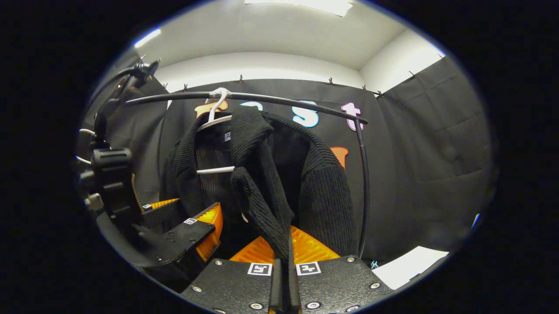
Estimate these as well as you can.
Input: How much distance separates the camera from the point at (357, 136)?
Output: 379mm
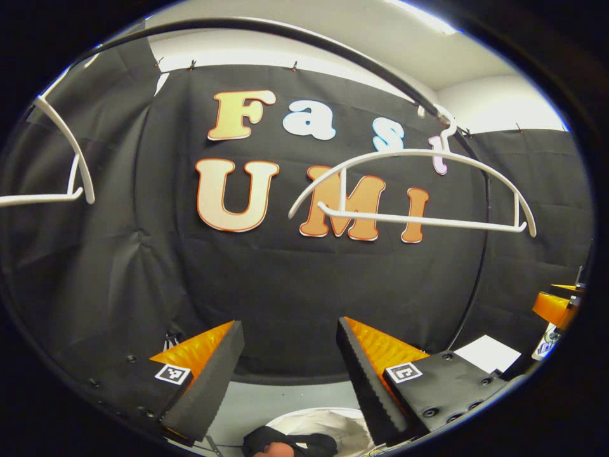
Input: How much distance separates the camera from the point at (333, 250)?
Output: 804mm
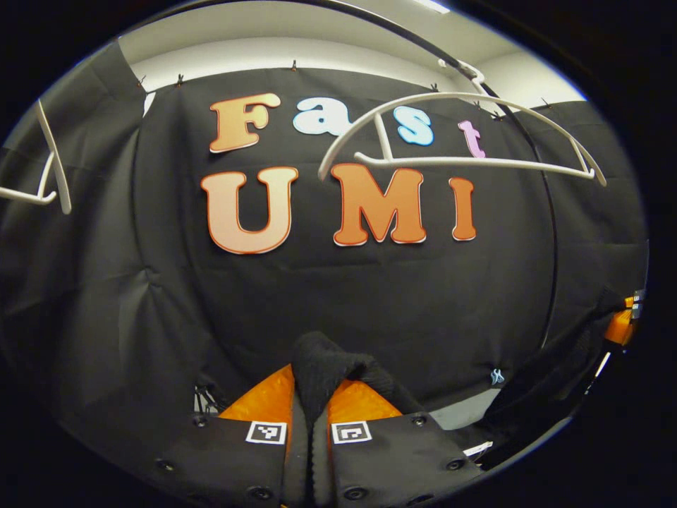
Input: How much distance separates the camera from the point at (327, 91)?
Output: 667mm
